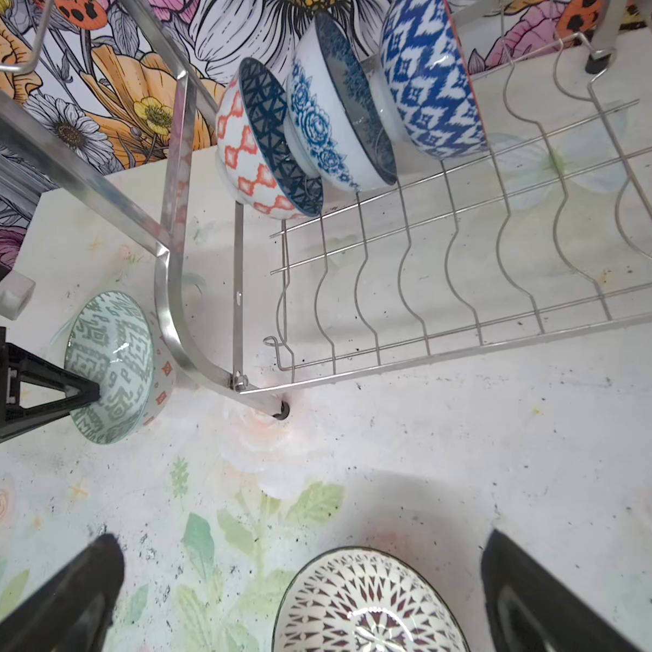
the dish rack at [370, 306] offset from gripper (L/R): 67 millimeters right
the rack leg at [605, 39] lateral offset from the gripper axis: 247 millimeters right
claw tip to the bowl at [268, 182] distance: 228 millimeters
the rack leg at [605, 39] forward offset from the fingertips along the gripper's pointing direction: 298 millimeters
up/down move to align with the rack leg at [605, 39] (tool frame): 161 millimeters up
TCP advance needed to reach the dish rack: 244 millimeters
